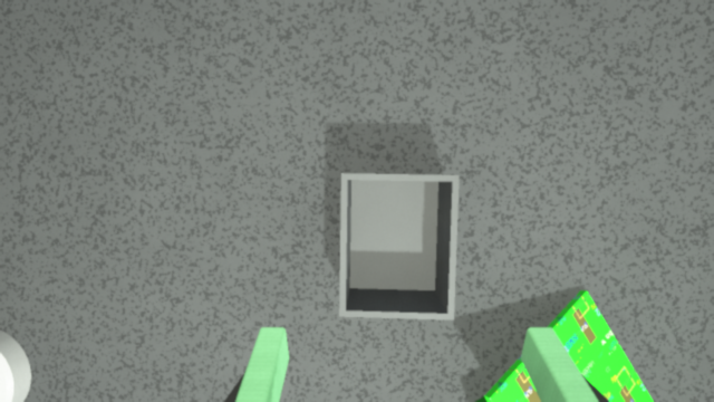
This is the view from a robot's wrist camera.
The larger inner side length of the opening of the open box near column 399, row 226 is 9.4 centimeters.
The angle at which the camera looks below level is 86°.
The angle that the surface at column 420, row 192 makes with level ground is 0°.
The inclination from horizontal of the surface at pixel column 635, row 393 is 27°.
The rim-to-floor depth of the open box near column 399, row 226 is 5.4 centimeters.
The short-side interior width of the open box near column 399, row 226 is 7.3 centimeters.
